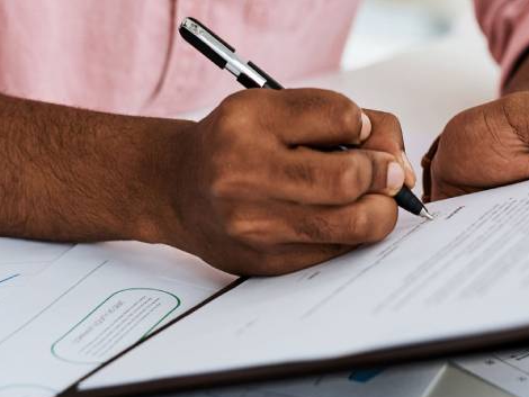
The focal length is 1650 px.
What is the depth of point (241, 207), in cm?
66.7
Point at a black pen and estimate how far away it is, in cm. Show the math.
Location: (263, 81)
Opposite edges: (182, 23), (430, 218)
Span in pixels = √((430 − 182)² + (218 − 23)²) = 315 px
Actual span ≈ 14.4 cm
Distance = focal length × actual span / span in pixels = 1650 × 14.4 / 315 = 75.4 cm
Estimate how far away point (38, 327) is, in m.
0.66
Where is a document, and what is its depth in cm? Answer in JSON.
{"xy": [505, 259], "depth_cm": 60.7}
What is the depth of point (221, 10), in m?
1.05
